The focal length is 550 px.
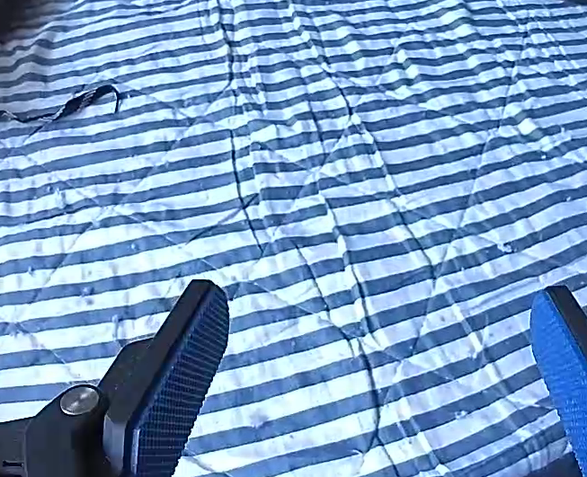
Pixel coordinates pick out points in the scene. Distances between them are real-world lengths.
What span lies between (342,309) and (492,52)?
29.1cm

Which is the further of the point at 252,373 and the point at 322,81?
the point at 322,81

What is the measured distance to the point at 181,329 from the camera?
0.107 metres

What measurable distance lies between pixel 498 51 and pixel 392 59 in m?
0.105

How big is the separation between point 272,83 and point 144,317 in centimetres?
21.7

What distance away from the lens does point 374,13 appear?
48.8cm

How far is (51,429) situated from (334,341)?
23.4 centimetres

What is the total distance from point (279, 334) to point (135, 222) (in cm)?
11.9

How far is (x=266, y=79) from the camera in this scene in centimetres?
43.2

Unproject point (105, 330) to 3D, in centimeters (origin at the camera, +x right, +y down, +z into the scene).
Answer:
(-11.1, 5.6, 31.0)

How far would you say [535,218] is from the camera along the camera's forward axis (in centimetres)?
35.2

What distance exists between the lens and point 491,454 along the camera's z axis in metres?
0.260

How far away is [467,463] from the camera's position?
0.259 meters

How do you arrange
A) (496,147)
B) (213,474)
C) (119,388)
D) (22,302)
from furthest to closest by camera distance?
(496,147), (22,302), (213,474), (119,388)

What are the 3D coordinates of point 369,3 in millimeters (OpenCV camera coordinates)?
(72, -229, 500)

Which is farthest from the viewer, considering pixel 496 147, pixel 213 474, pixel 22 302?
pixel 496 147

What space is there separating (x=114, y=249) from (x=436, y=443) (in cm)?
22.1

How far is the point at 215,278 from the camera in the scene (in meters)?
0.332

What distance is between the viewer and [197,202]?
0.363 meters

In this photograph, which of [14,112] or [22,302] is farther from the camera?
[14,112]

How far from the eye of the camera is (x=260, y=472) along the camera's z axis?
26.5 cm

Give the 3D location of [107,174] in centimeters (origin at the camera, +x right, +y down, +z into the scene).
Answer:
(-13.3, -4.1, 37.4)

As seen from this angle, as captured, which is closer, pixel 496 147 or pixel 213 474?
pixel 213 474
